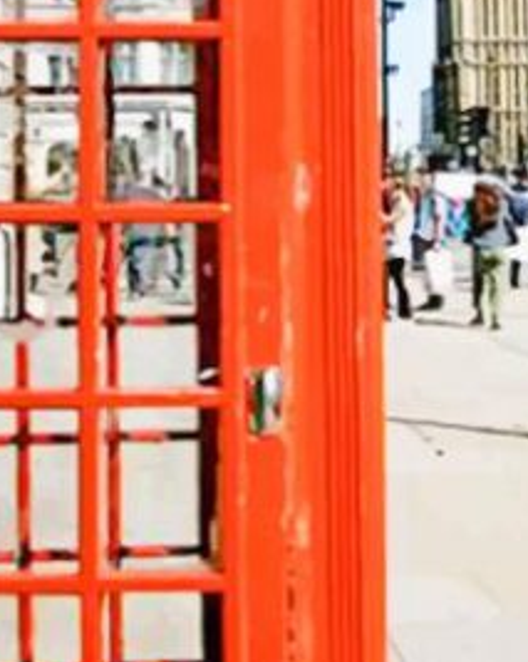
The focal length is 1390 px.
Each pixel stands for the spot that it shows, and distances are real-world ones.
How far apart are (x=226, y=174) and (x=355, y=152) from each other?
22cm

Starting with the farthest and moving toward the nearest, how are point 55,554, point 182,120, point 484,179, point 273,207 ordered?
1. point 484,179
2. point 55,554
3. point 182,120
4. point 273,207

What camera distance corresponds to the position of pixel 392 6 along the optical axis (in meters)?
30.3

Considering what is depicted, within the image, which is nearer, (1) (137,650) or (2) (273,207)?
(2) (273,207)

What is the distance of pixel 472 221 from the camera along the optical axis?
14075 millimetres

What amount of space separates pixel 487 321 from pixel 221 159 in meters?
12.5

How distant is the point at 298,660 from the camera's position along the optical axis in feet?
7.80

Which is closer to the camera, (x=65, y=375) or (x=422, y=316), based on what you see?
(x=65, y=375)

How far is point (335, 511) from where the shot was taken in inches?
93.0

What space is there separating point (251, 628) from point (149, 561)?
1010mm

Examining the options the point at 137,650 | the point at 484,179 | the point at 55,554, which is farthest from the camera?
the point at 484,179

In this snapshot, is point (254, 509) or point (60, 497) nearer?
point (254, 509)

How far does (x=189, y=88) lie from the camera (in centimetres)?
274

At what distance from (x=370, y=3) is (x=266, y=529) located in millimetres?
892

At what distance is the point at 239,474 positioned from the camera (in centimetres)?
232

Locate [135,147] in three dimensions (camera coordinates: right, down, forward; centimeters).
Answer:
(-25, -36, 271)

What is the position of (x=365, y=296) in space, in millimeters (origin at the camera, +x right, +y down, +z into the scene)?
(170, -59, 2322)

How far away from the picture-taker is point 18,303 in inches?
113

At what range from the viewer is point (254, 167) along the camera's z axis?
2278 mm

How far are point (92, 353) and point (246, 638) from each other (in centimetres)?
54

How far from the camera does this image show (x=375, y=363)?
2.34 meters

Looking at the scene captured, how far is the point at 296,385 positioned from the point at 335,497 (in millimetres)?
201

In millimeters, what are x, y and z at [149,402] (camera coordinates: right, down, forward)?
(-189, 118, 2346)
